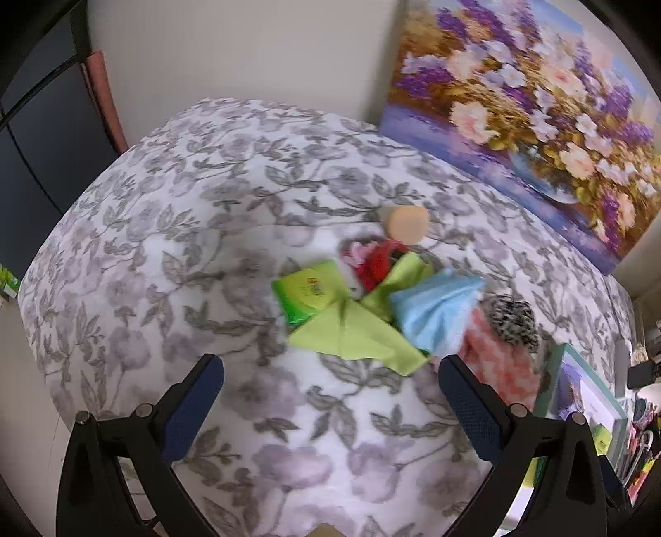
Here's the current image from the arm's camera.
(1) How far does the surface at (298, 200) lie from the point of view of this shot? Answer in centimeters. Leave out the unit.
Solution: 30.7
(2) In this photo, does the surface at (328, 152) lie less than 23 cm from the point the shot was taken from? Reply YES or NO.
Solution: NO
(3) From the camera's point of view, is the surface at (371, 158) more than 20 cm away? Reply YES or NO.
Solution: YES
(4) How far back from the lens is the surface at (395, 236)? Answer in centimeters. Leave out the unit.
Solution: 26.6
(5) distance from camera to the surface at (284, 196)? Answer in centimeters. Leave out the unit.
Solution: 30.9
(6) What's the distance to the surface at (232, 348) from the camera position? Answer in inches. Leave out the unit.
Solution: 8.6
